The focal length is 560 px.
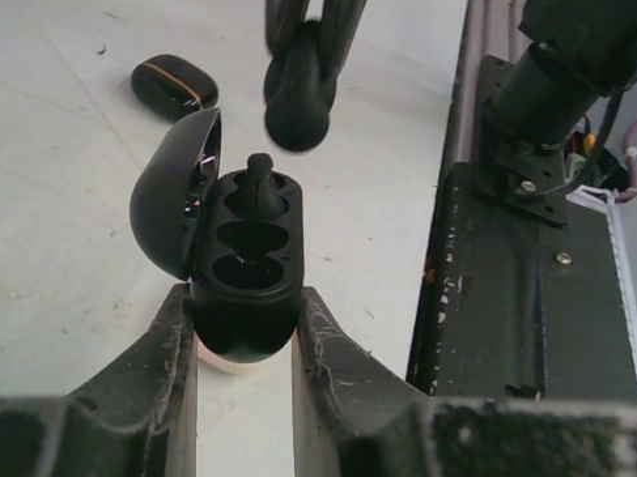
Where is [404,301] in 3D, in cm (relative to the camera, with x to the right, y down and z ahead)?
(4.7, 3.5, 32.3)

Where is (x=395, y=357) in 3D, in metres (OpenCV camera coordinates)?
(0.039, 0.061, 0.297)

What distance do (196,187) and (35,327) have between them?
0.16 meters

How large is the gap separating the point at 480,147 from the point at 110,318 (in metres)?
0.29

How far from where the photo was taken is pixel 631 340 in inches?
14.03

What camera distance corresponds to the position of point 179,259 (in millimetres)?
112

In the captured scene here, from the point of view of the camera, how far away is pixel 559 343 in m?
0.34

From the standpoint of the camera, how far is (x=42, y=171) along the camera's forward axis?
29.4cm

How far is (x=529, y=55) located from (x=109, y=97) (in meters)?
0.30

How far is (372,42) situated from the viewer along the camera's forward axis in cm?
50.1

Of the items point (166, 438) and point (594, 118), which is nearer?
point (166, 438)

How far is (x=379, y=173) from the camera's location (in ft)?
1.28

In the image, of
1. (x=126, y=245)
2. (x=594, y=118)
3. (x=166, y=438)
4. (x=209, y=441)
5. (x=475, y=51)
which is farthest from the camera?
(x=475, y=51)

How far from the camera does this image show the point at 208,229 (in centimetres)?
12.5

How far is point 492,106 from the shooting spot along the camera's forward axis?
0.45m

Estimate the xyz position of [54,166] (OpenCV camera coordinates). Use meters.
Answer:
(-0.147, -0.040, 0.299)

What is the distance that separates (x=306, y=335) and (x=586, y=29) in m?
0.35

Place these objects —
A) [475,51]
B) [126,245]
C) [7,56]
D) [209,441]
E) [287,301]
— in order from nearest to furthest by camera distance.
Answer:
1. [287,301]
2. [209,441]
3. [126,245]
4. [7,56]
5. [475,51]

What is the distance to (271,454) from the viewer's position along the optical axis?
24.2 centimetres

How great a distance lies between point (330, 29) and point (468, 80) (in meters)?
0.44

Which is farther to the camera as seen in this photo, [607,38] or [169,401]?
[607,38]

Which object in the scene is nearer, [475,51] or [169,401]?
[169,401]

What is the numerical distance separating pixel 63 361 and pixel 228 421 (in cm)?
7.6
